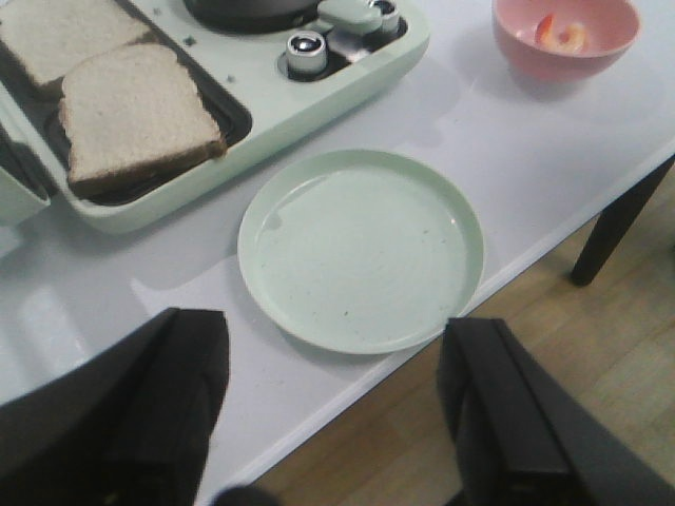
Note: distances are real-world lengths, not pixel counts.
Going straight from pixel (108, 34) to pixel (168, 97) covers 11.1 centimetres.
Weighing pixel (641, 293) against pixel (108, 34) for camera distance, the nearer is pixel (108, 34).
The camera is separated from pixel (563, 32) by 53.4 centimetres.
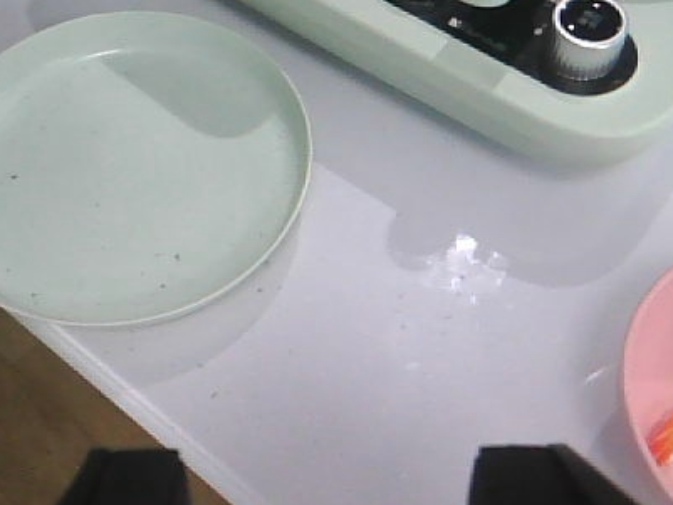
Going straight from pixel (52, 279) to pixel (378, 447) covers 16.8 centimetres.
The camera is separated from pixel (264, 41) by 46.2 centimetres.
